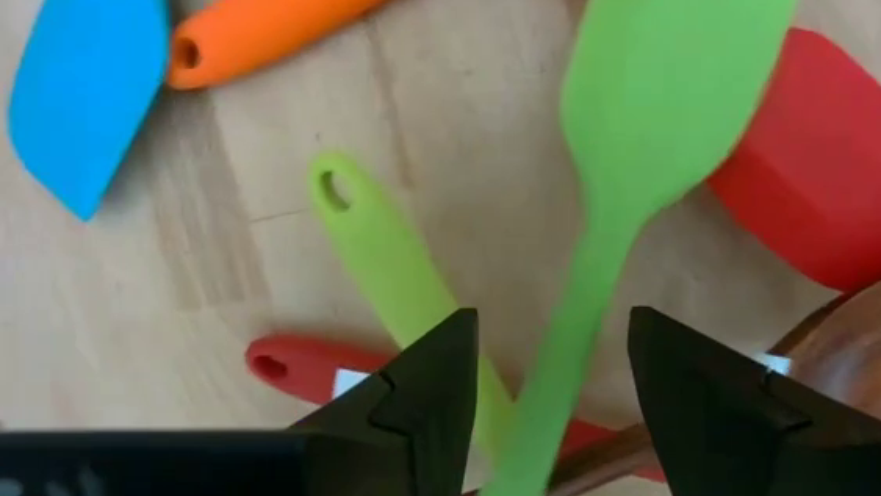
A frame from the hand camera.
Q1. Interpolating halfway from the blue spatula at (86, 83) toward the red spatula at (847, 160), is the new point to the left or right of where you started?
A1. right

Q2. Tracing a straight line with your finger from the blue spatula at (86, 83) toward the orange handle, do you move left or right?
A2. right

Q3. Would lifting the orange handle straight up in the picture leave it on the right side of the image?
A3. no

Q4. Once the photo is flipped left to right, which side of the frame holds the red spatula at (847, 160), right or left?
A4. left

